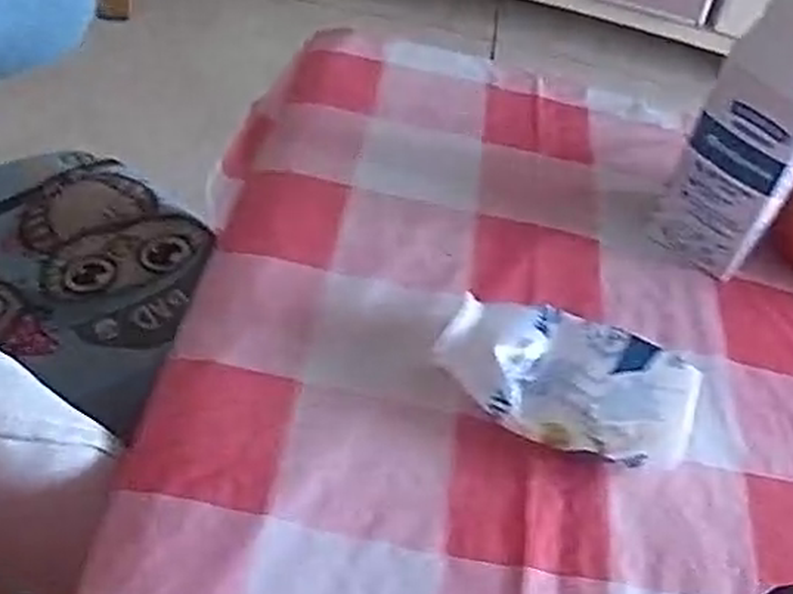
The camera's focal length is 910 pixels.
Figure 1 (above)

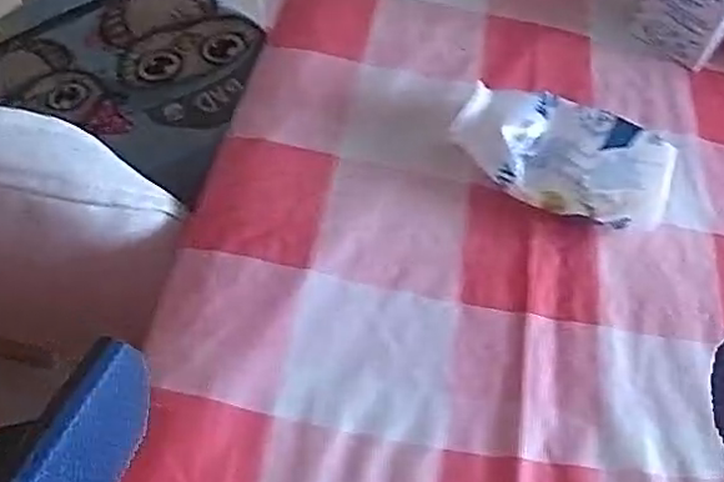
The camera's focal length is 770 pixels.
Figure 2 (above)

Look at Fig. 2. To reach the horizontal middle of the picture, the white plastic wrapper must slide left.
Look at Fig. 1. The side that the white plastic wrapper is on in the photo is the right.
